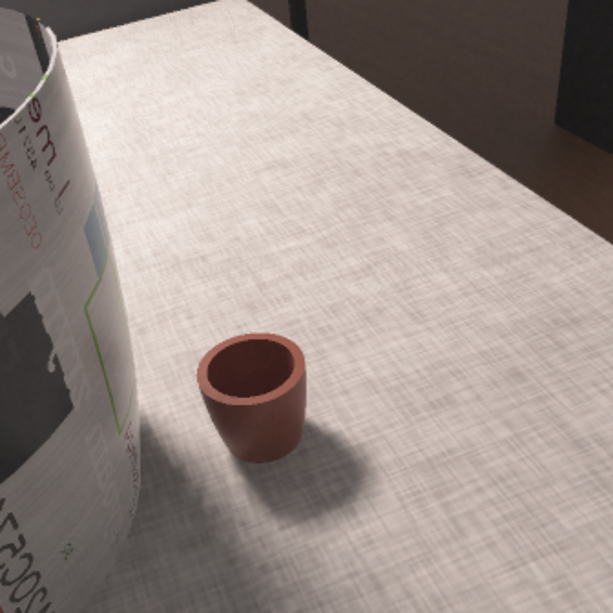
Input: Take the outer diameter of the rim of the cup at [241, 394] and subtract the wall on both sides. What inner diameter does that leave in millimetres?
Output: 37
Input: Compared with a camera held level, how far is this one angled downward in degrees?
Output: 36
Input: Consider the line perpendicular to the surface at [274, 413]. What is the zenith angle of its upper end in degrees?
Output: 87
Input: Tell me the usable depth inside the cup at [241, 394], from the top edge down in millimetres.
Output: 34
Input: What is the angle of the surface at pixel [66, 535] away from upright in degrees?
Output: 9
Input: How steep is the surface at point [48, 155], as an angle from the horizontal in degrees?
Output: 90
